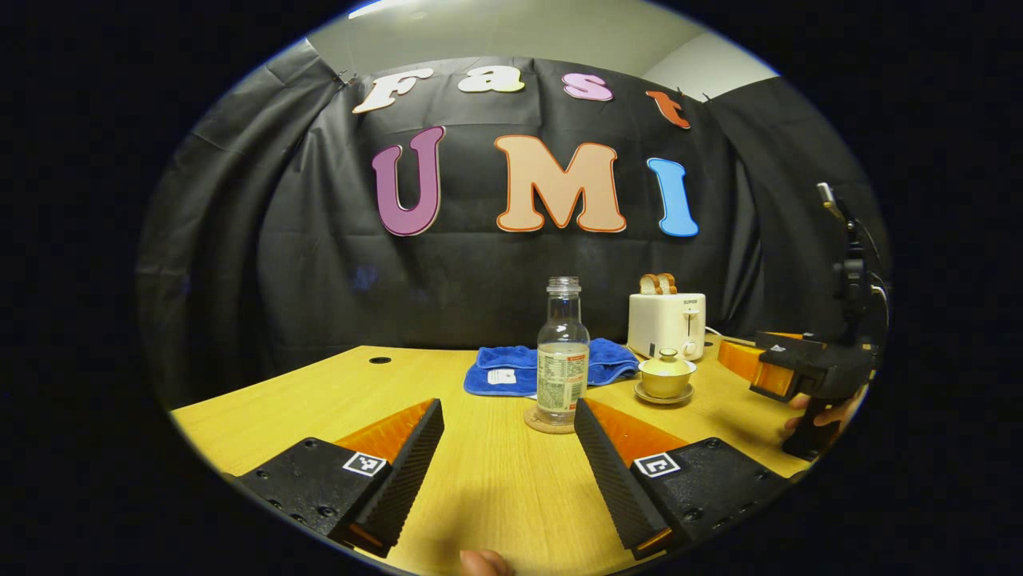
The bottle seen at [563, 341] is approximately 55 millimetres in width.
From the blue towel seen at [502, 373] to the bottle seen at [563, 341] it is 232 millimetres.
When the cream toaster seen at [666, 314] and the bottle seen at [563, 341] are compared by distance to the camera, the closer is the bottle.
The blue towel seen at [502, 373] lies at roughly 452 millimetres from the camera.
The camera's distance to the round coaster seen at [531, 417] comes out to 292 millimetres.
